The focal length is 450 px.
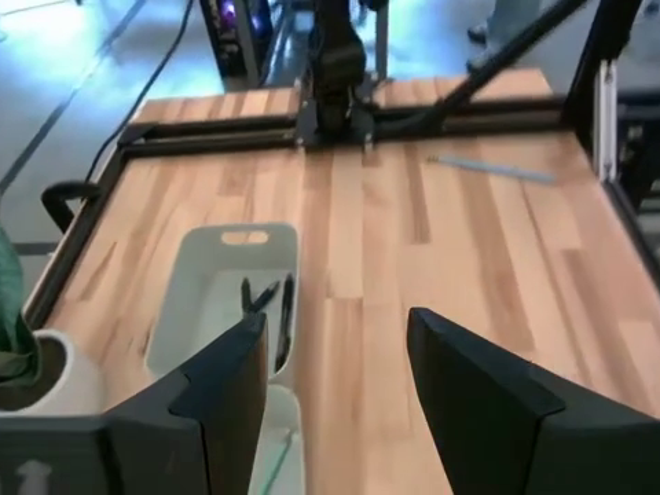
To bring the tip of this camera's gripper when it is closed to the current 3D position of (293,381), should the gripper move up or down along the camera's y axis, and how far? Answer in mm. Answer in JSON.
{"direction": "down", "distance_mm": 122}

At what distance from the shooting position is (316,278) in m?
0.556

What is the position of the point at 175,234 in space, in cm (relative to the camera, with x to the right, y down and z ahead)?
(-22.3, -1.9, 62.5)

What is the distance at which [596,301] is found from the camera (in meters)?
0.508

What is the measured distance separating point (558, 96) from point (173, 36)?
287.4cm

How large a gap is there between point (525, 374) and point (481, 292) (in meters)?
0.476

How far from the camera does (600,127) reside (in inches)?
24.86

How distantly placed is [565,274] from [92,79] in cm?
294.5

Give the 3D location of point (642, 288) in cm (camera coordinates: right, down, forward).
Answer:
(34.3, 4.5, 51.6)

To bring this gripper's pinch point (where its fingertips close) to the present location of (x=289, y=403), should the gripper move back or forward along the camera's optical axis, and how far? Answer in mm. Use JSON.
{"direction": "forward", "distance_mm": 278}

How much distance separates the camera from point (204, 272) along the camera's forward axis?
541mm

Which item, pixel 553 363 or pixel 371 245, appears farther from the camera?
pixel 371 245

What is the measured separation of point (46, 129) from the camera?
232.0 centimetres

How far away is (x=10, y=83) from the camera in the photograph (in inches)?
105.96

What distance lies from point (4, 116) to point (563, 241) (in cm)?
297.1

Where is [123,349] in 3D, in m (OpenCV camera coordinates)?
(-0.245, 0.121, 0.506)

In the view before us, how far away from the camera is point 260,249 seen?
533mm

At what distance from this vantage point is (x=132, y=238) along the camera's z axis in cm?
62.5

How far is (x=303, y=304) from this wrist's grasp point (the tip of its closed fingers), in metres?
0.427

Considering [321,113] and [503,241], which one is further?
[321,113]

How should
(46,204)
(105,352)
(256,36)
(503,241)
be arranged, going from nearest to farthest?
(105,352), (503,241), (46,204), (256,36)

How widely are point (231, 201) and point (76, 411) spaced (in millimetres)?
348

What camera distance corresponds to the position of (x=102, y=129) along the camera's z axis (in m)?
2.269

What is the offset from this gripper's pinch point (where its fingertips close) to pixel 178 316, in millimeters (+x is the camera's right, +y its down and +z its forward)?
(-169, 56, 367)

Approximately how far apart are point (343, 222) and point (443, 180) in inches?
6.33

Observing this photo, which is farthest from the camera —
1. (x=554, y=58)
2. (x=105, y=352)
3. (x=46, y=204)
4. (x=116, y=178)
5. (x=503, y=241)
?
(x=554, y=58)

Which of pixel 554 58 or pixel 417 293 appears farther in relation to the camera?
pixel 554 58
